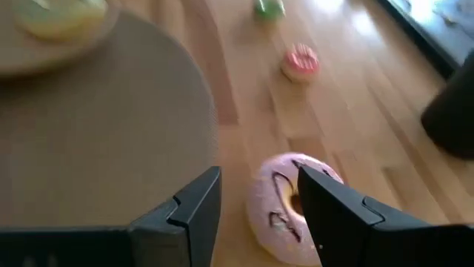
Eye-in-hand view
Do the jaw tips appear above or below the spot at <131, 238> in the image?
Above
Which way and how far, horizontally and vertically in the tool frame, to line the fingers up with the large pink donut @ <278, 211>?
Right: 16 millimetres, down: 54 millimetres
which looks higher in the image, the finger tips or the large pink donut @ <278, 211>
The finger tips
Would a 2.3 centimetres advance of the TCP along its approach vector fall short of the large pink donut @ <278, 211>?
Yep
